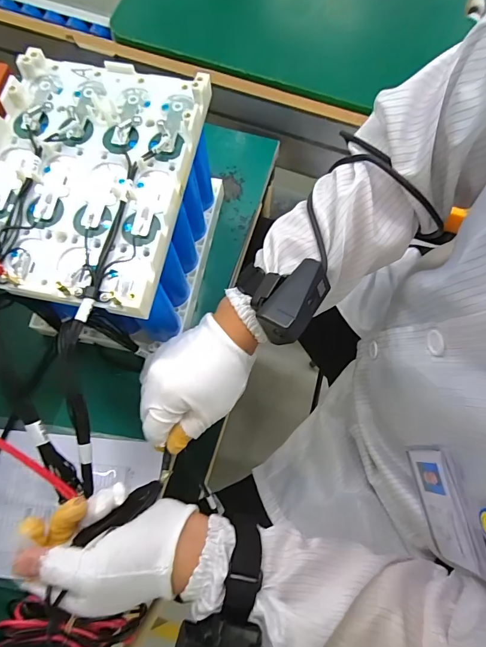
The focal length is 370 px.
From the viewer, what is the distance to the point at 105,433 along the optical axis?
1.324ft

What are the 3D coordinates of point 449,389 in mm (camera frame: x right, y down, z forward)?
(146, 49, 253)

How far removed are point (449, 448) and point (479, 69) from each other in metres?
0.256

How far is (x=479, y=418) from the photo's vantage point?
0.225m

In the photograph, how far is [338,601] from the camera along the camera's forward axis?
9.07 inches

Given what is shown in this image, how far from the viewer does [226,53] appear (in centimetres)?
86.7

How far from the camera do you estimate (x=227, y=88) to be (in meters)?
0.536

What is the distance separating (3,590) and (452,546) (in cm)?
43.9

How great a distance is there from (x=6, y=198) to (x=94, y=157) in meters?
0.084

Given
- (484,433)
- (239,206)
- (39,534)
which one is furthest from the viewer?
(239,206)

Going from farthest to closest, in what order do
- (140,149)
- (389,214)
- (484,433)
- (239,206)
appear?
(239,206), (140,149), (389,214), (484,433)

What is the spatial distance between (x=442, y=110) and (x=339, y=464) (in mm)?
356

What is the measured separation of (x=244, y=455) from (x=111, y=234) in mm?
960

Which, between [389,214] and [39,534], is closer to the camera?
[39,534]

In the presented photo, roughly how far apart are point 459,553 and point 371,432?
0.141 metres

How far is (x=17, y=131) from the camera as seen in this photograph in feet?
1.172

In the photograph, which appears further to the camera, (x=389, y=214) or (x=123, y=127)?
(x=123, y=127)

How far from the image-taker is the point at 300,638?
8.56 inches

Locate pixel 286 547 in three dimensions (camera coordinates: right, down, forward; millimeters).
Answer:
(34, 178, 269)

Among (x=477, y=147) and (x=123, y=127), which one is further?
(x=123, y=127)

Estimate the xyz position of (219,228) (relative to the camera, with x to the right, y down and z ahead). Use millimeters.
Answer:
(-31, -119, 498)

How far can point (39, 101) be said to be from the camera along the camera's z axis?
1.220 feet

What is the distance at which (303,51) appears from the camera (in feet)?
3.134
